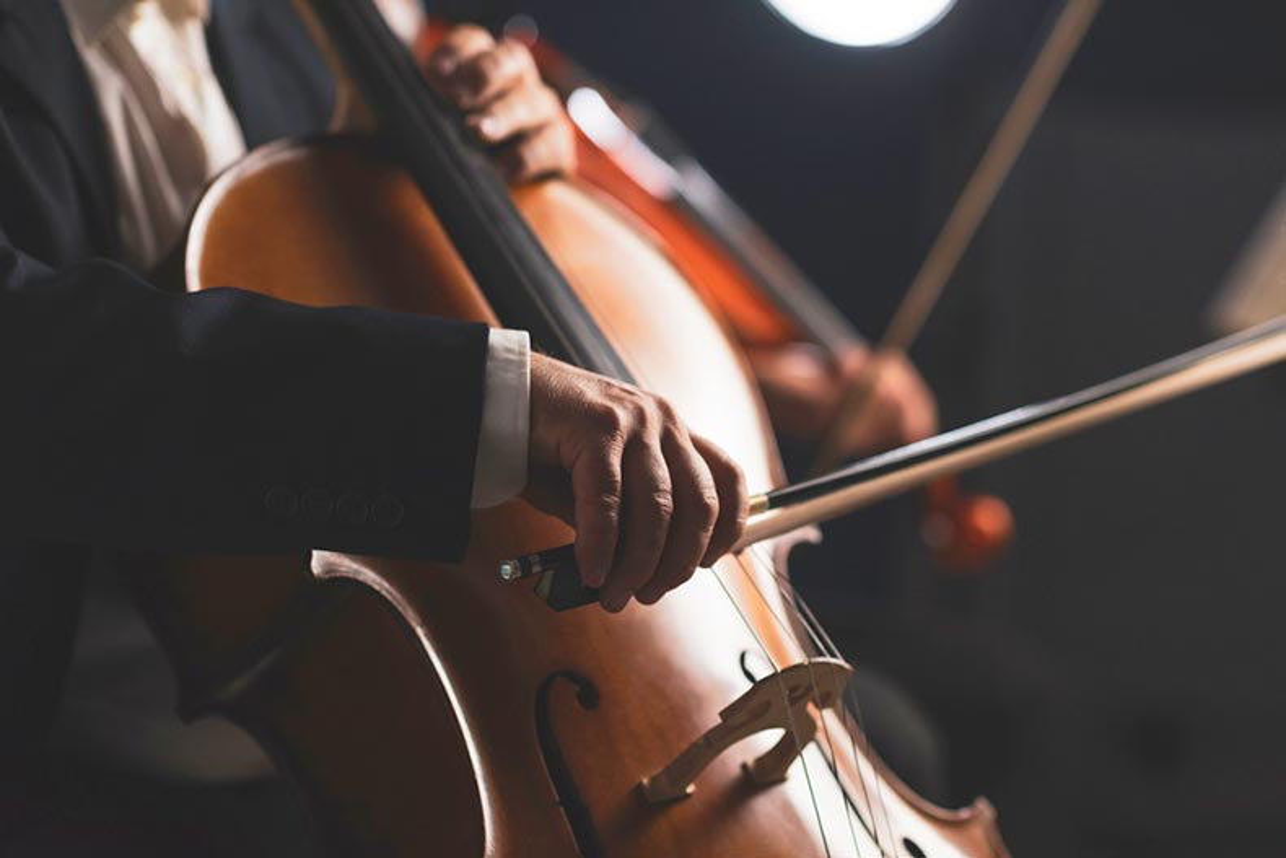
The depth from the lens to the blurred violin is 1.4 m.
